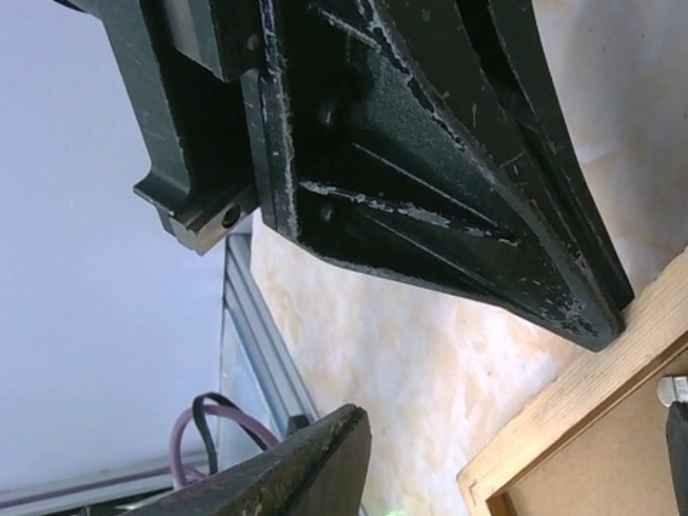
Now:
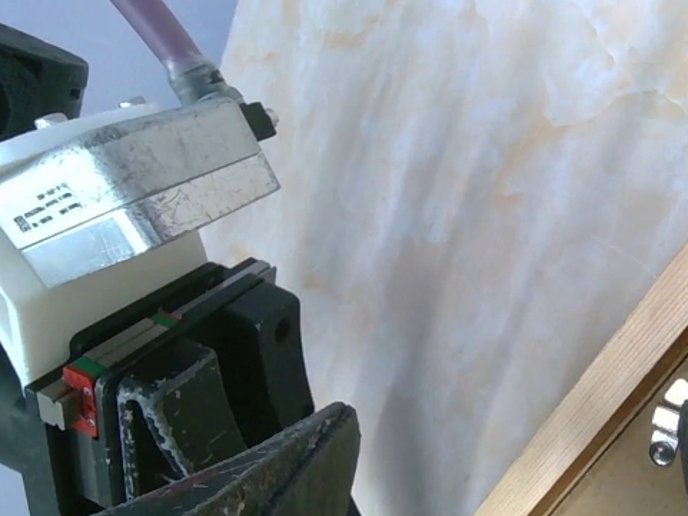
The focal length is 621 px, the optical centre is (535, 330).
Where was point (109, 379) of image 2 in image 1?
moved
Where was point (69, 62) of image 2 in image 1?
out of view
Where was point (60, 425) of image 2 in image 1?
moved
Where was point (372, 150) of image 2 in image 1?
out of view
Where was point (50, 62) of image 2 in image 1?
out of view
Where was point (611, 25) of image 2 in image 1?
out of view
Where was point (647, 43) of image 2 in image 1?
out of view
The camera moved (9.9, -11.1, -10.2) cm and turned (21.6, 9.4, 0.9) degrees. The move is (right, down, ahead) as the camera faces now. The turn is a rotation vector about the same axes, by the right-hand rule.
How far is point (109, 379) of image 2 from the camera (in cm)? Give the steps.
In image 1: it moved, so can't triangulate
Estimated depth ≈ 14.1 cm
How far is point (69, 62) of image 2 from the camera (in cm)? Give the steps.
In image 1: out of view, so can't triangulate
Estimated depth ≈ 18.0 cm
